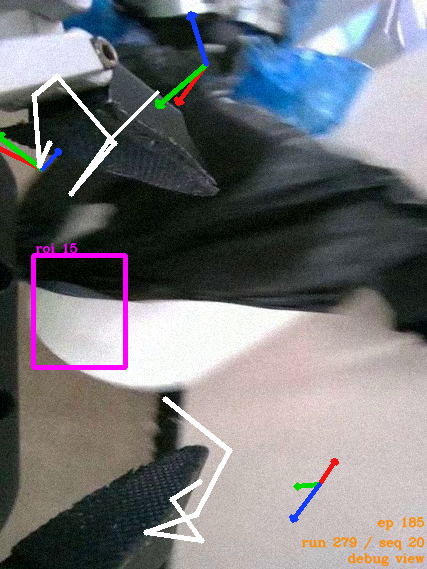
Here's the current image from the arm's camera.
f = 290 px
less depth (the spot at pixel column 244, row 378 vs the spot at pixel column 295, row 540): The spot at pixel column 295, row 540
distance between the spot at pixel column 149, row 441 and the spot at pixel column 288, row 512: 230 millimetres
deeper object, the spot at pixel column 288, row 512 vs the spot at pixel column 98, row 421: The spot at pixel column 98, row 421
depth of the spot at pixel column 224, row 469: 499 millimetres
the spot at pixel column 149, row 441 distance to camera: 565 millimetres
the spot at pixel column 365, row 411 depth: 427 millimetres
